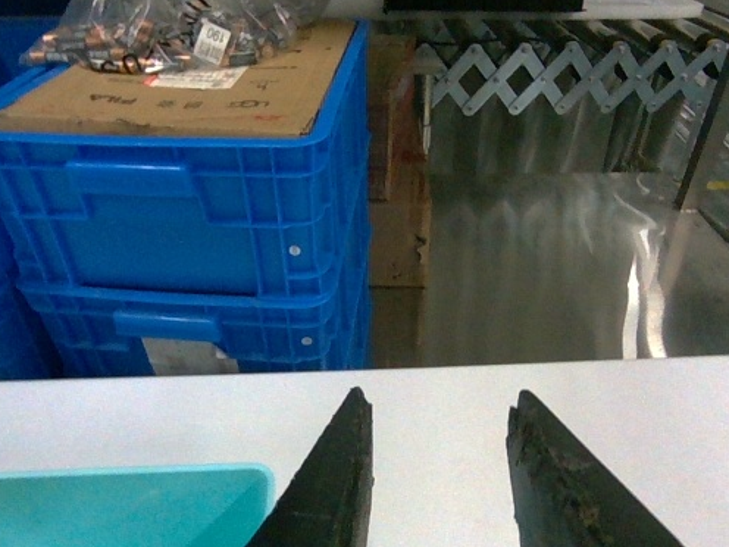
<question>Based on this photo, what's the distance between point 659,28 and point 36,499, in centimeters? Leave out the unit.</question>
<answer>158.4</answer>
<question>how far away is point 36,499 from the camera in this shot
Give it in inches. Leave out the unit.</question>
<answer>13.3</answer>
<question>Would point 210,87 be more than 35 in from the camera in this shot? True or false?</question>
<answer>False</answer>
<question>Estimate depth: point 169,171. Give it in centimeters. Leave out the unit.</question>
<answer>47.1</answer>
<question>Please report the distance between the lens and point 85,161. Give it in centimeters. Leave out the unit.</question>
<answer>48.3</answer>
